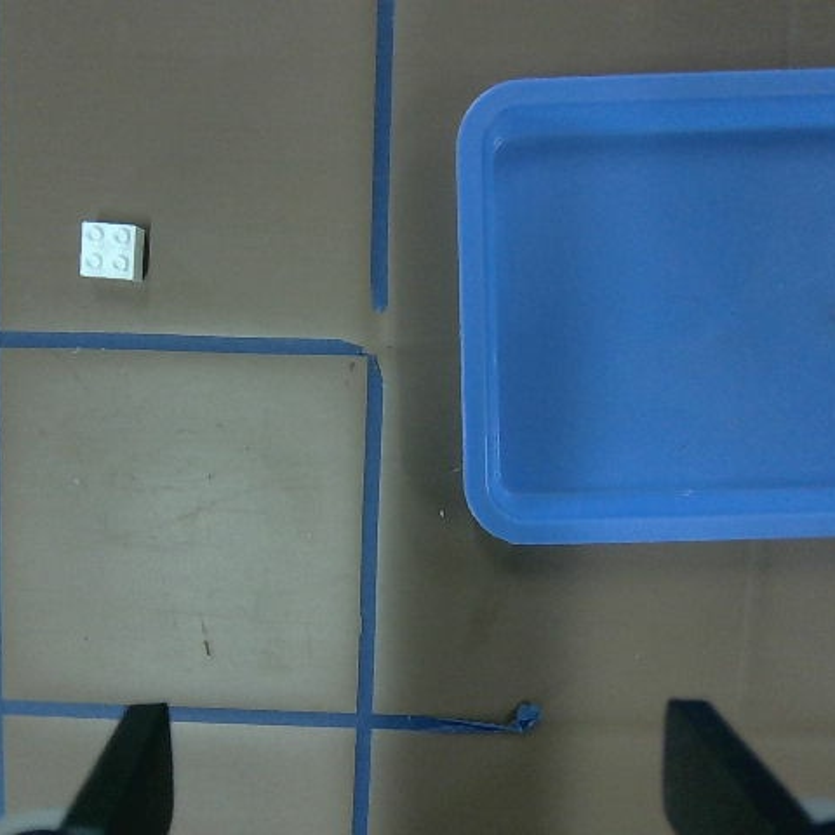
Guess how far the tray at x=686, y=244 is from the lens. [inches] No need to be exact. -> 19
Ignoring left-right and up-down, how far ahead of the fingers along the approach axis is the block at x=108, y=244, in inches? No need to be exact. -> 13
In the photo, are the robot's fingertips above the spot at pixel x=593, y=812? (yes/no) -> yes
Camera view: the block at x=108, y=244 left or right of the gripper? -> left
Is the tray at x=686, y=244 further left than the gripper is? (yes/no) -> no
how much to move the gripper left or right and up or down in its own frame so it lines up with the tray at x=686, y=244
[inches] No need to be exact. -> 7 right and 5 up
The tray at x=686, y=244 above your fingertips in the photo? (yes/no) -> yes
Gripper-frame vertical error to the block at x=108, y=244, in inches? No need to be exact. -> 5 up
